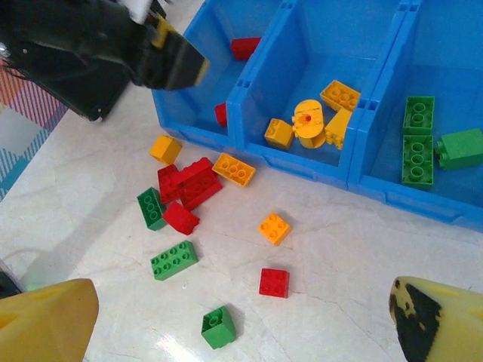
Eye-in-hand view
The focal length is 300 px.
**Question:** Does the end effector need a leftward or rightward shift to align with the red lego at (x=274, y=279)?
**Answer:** right

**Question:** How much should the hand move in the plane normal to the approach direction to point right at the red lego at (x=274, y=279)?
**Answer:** 0.042 m right and 0.194 m down

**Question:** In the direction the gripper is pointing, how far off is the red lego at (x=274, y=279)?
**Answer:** about 0.204 m

